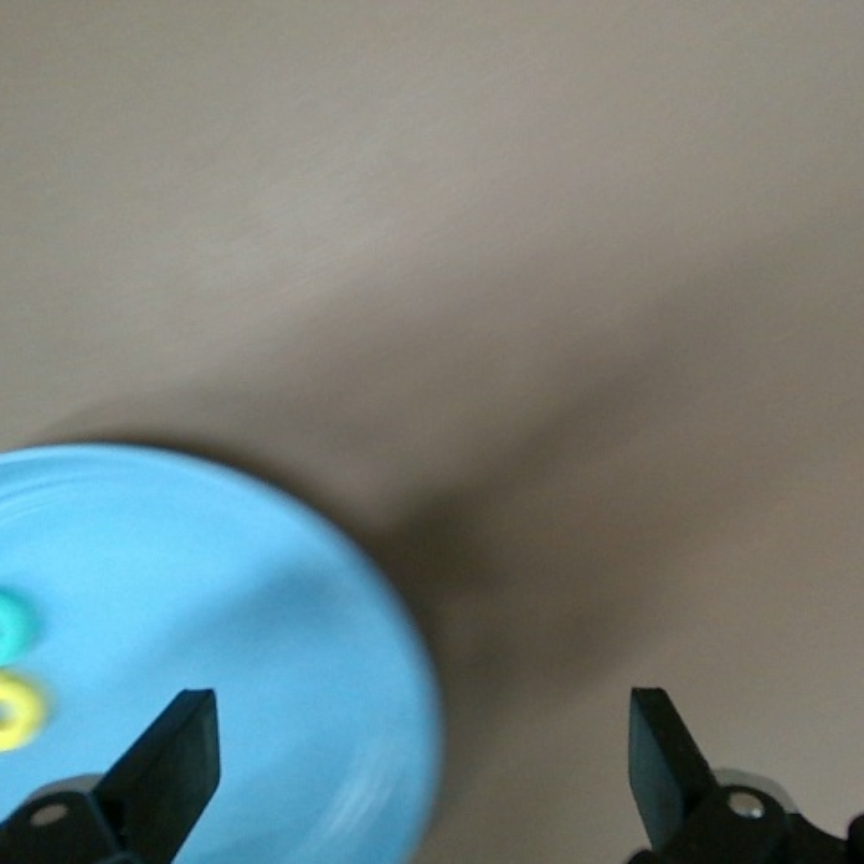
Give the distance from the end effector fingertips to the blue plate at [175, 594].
about 10.6cm
